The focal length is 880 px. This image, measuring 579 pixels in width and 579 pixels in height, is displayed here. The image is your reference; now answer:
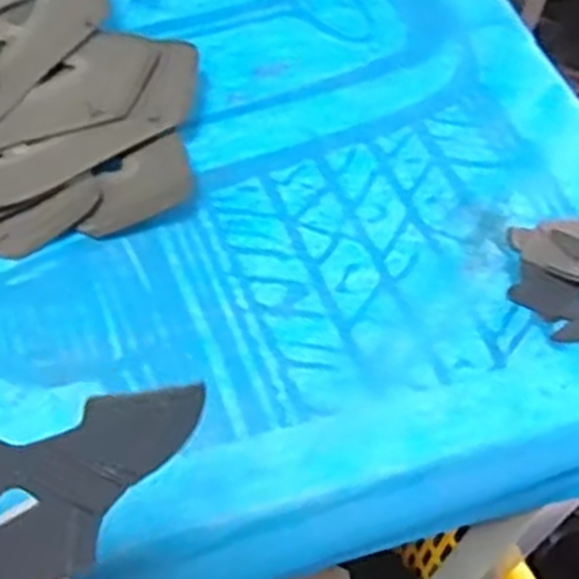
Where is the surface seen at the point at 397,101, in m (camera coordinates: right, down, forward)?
(0.070, -0.123, 0.639)

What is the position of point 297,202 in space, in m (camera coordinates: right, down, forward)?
(0.003, -0.051, 0.564)

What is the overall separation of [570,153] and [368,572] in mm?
723

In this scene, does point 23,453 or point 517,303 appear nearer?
point 23,453

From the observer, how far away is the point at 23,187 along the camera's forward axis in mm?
519

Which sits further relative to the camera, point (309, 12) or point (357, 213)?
point (309, 12)

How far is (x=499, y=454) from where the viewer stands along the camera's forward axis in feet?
1.570

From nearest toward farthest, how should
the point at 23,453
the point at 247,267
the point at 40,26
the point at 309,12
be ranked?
the point at 23,453, the point at 247,267, the point at 40,26, the point at 309,12

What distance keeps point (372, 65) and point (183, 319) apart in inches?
10.42

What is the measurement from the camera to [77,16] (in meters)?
0.594

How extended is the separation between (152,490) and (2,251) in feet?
0.576

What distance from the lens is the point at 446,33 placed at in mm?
691

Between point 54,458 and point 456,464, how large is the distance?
0.263m

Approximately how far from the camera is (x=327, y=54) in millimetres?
666

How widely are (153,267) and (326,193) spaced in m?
0.125

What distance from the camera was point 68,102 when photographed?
1.814ft

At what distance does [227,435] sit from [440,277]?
0.170m

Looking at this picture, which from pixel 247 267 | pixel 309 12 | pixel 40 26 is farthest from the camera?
pixel 309 12

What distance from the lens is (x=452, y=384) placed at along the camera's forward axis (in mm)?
487

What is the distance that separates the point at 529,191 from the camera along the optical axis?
1.935ft

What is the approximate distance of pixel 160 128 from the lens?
0.552m

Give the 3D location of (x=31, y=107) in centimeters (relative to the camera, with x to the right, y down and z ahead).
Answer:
(-15.8, -10.9, 54.4)

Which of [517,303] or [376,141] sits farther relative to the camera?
[376,141]
